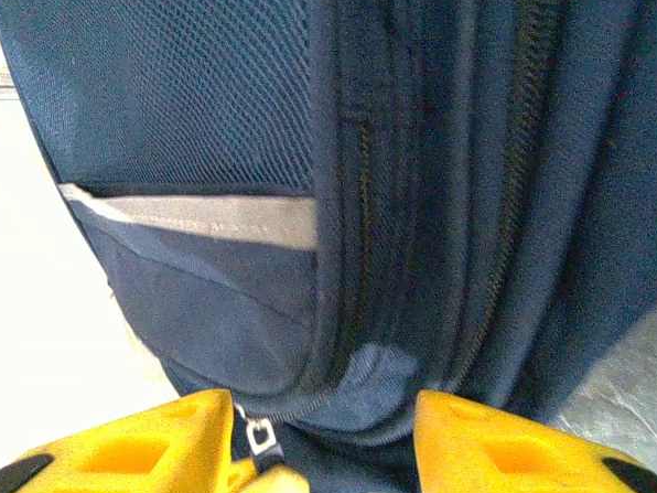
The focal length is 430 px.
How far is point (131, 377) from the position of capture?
660mm

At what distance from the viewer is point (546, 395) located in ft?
0.346

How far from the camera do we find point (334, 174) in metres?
0.072

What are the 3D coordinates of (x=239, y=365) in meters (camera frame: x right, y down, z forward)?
(-0.024, 0.032, 0.117)

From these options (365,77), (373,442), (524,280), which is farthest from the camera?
(373,442)

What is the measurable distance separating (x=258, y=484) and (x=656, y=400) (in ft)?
0.382

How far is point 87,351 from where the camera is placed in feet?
2.071

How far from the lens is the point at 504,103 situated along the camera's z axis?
0.071 m

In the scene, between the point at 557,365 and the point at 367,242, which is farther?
the point at 557,365

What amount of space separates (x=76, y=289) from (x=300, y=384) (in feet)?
2.139

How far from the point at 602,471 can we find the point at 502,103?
0.187 feet

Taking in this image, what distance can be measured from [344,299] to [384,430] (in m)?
0.051

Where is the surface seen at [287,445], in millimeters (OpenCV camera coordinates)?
(-13, 62, 134)

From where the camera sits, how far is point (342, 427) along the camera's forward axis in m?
0.120

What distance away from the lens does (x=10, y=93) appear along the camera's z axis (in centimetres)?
61.9

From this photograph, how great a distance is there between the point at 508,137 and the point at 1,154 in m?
0.749

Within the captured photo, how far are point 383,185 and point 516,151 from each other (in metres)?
0.024

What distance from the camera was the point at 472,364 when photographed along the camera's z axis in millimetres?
101

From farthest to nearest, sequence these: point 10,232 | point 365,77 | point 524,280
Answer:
point 10,232, point 524,280, point 365,77

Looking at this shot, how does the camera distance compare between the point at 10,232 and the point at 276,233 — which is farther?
the point at 10,232

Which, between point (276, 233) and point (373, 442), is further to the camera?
point (373, 442)

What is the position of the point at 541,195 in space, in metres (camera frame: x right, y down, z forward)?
(0.040, -0.009, 0.080)

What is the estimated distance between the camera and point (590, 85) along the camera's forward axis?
0.069 m
